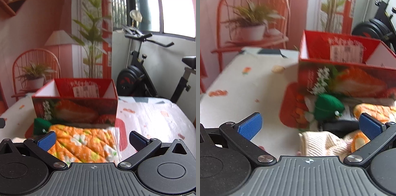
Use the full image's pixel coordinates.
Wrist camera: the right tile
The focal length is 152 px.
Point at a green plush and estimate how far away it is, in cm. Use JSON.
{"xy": [327, 107], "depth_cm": 30.9}
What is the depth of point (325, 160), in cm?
5.9
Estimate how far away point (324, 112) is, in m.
0.310
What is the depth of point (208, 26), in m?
0.624
